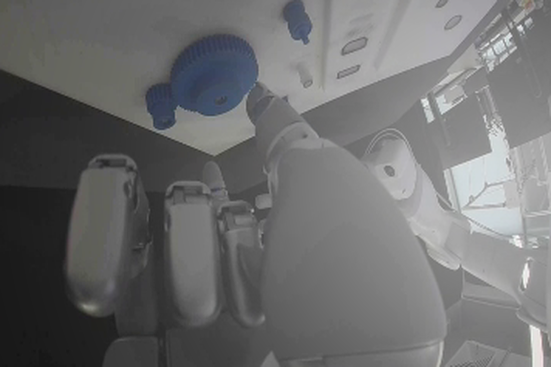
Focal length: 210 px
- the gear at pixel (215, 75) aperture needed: 0.06 m
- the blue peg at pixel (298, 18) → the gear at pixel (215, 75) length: 0.06 m
